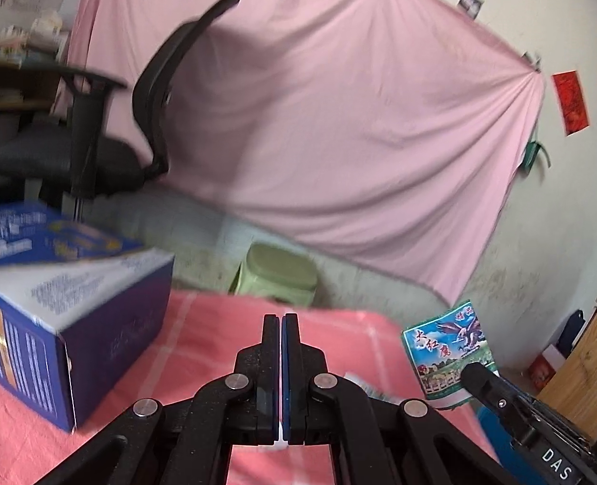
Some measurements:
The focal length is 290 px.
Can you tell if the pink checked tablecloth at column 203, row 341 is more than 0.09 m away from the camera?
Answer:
Yes.
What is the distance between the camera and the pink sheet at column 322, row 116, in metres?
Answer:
It's roughly 0.888 m from the lens.
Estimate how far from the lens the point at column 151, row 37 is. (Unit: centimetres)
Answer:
About 72.2 cm from the camera.
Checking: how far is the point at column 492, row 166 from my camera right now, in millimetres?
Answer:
That's 942 mm.
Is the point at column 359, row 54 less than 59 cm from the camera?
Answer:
No.
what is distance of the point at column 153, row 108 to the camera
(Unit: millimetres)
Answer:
Depth: 537 mm.
